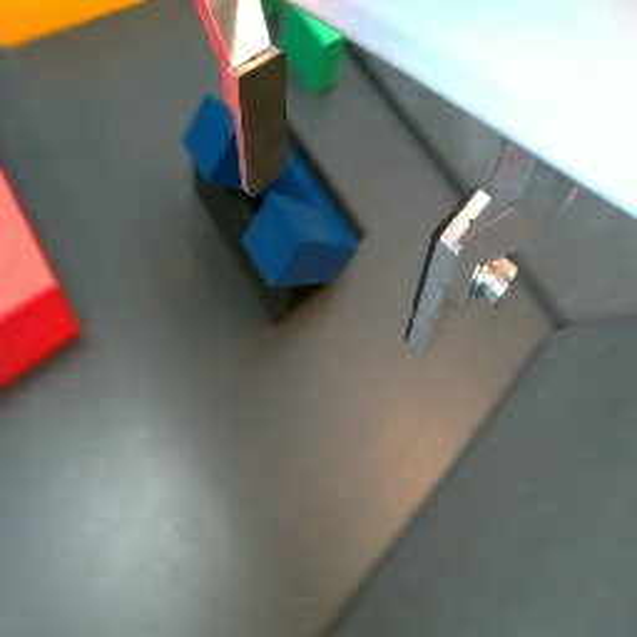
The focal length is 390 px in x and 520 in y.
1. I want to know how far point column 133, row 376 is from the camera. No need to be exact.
approximately 269 mm
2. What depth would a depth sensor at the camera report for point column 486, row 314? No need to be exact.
approximately 359 mm
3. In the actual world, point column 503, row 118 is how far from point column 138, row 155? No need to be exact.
approximately 332 mm
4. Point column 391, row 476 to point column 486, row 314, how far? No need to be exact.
approximately 155 mm
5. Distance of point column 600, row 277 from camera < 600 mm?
yes
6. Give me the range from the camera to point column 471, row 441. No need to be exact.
approximately 310 mm
